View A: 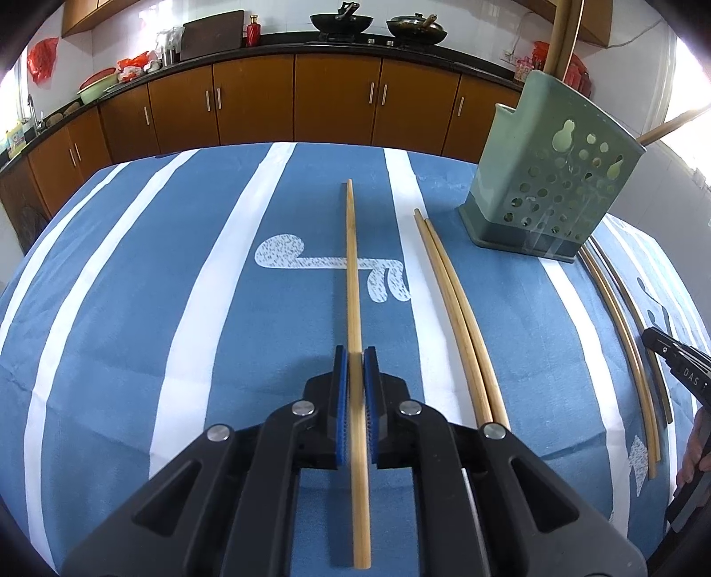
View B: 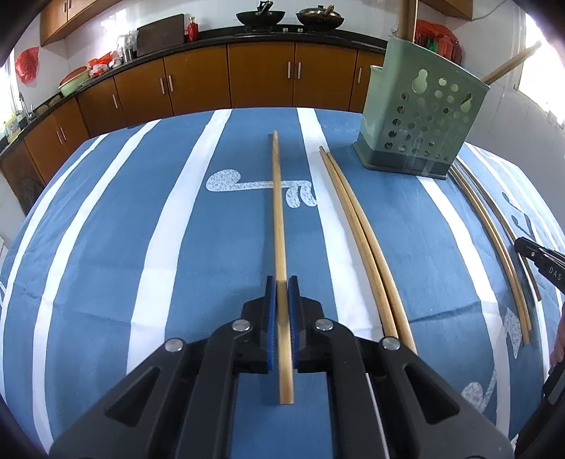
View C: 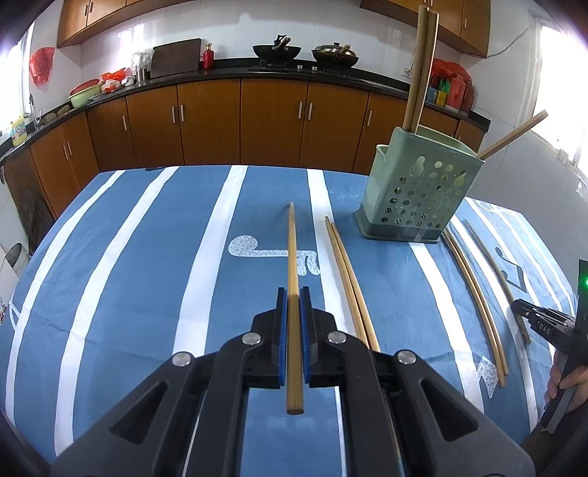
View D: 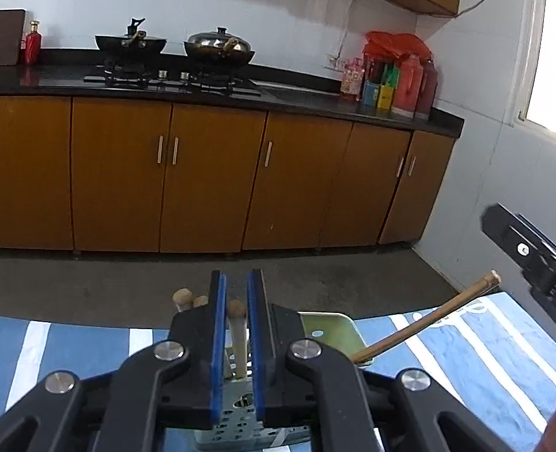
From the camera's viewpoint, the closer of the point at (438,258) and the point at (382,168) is the point at (382,168).
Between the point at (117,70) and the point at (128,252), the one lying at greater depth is the point at (128,252).
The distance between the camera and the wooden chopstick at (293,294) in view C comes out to 12.2 cm.
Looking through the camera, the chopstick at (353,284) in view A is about 15.6 cm away.
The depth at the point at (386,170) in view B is 21.4 cm.
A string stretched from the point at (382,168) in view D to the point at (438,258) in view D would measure 72.0 cm.
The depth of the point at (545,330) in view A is 15.3 cm.
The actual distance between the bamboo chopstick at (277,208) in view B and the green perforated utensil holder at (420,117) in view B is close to 16.9 cm.
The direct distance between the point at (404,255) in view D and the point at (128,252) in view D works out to 158.1 cm.
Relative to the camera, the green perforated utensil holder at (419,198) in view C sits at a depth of 23.3 cm.
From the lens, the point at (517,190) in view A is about 15.9 cm away.
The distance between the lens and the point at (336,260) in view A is 17.4 cm.
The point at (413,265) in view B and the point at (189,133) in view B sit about 30.2 cm from each other.
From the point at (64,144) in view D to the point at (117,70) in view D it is 41.3 cm.
